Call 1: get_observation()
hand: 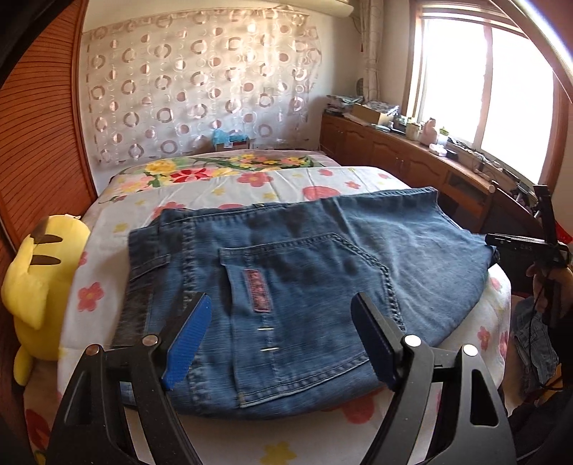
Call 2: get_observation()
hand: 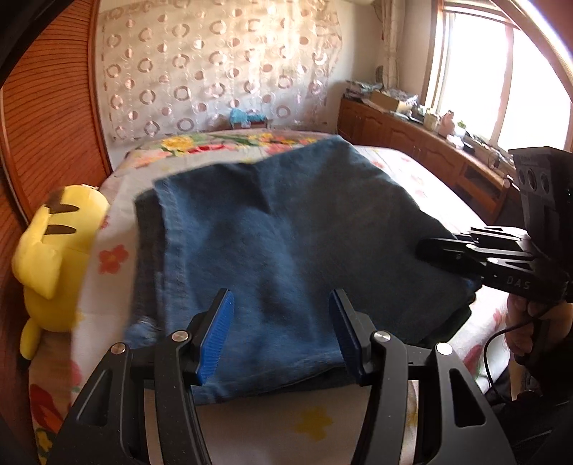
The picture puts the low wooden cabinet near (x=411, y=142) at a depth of 1274 mm.
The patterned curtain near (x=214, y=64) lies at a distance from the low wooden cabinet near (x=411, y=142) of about 1663 mm.
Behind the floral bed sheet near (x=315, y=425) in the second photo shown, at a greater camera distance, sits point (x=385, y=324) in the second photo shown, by 36 mm.
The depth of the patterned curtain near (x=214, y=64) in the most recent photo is 1341 mm.
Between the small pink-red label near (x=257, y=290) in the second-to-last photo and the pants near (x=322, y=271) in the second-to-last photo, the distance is 64 mm.
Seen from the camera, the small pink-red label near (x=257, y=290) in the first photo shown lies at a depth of 186 mm.
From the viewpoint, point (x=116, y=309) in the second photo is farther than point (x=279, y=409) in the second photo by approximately 40 mm.
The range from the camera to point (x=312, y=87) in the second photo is 1695 mm.
